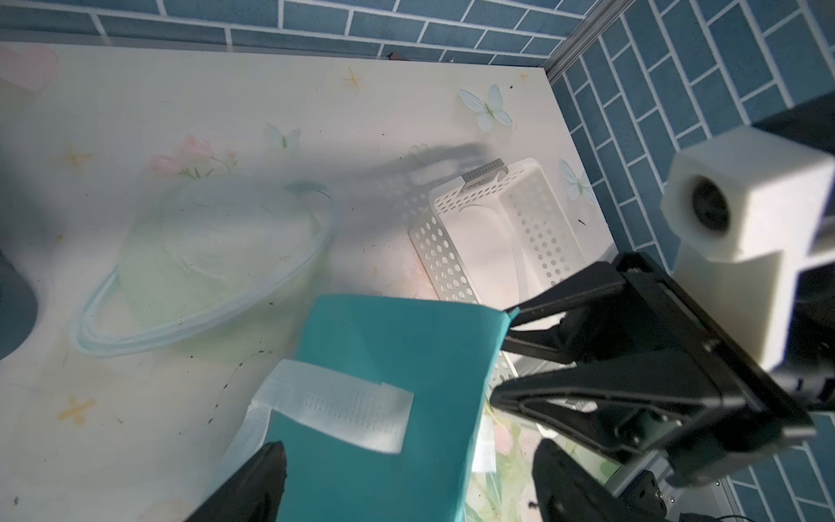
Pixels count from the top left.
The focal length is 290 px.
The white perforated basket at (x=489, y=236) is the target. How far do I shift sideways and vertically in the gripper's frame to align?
right 12.9 cm / down 6.5 cm
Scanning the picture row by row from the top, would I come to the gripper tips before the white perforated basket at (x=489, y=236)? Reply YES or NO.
NO
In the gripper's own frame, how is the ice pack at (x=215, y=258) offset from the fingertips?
left 20.1 cm / down 3.1 cm / forward 22.0 cm
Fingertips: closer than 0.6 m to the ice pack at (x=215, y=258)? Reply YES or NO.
YES
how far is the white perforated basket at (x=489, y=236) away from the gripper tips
40.8 cm
